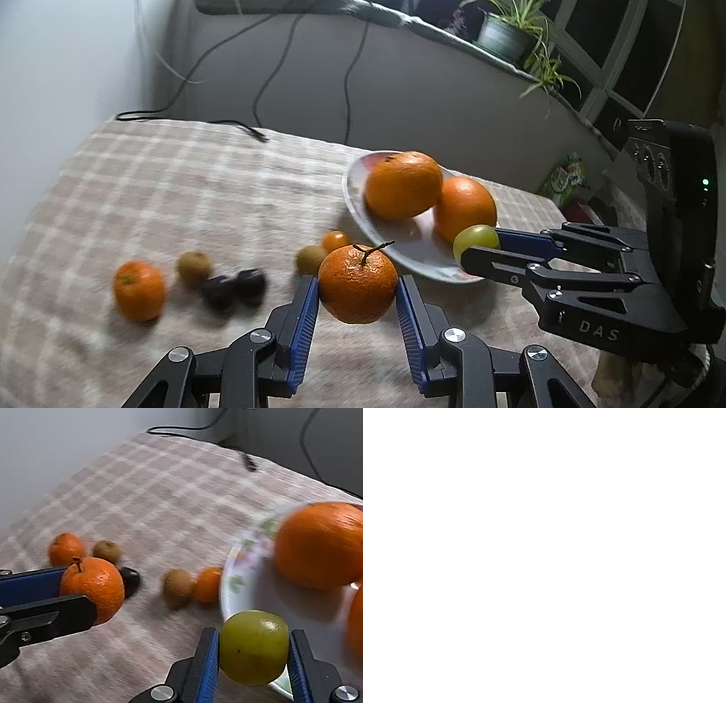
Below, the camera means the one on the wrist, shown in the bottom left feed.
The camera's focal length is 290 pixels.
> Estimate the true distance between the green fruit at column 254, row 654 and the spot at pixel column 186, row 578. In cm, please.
About 12.1 cm
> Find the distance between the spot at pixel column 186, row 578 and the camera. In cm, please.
About 22.4 cm
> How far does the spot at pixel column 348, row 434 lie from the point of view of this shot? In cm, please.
About 46.0 cm
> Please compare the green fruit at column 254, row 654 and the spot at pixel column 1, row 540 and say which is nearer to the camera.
The green fruit at column 254, row 654
